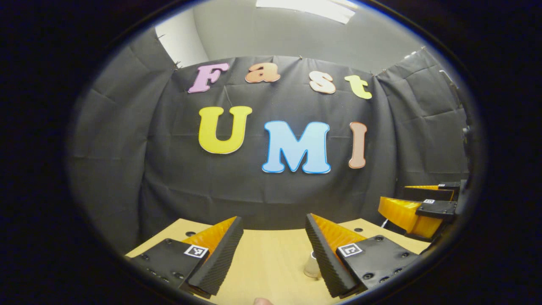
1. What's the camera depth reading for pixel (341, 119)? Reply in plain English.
In camera coordinates, pixel (341, 119) has a depth of 63.7 centimeters.
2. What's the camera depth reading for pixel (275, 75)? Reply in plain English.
In camera coordinates, pixel (275, 75) has a depth of 63.0 centimeters.
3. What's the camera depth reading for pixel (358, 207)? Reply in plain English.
In camera coordinates, pixel (358, 207) has a depth of 62.5 centimeters.
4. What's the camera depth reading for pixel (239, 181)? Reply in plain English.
In camera coordinates, pixel (239, 181) has a depth of 59.5 centimeters.
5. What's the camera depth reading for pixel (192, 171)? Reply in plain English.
In camera coordinates, pixel (192, 171) has a depth of 57.8 centimeters.
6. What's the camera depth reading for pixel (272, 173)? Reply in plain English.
In camera coordinates, pixel (272, 173) has a depth of 59.7 centimeters.
